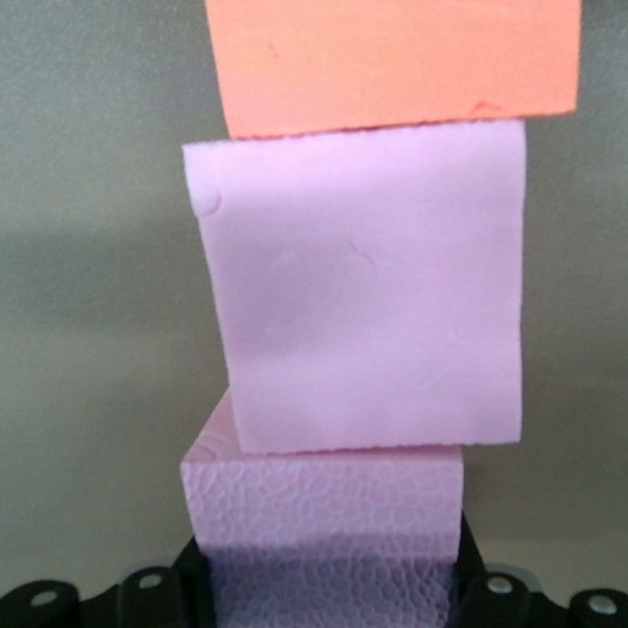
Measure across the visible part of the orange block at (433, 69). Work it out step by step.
Physical size ≈ 5.4 cm
Opposite edges: (216, 69), (578, 69)
Apparent size = 578 - 216 = 362 px
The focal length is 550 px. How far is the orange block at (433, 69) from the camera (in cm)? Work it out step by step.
Depth = focal length × physical size / apparent size = 550 × 5.4 / 362 = 8.2 cm
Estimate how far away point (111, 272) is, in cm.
16.2
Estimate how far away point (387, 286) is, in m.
0.09
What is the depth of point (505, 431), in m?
0.10
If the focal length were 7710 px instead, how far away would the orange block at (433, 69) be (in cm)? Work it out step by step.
Depth = focal length × physical size / apparent size = 7710 × 5.4 / 362 = 115.0 cm
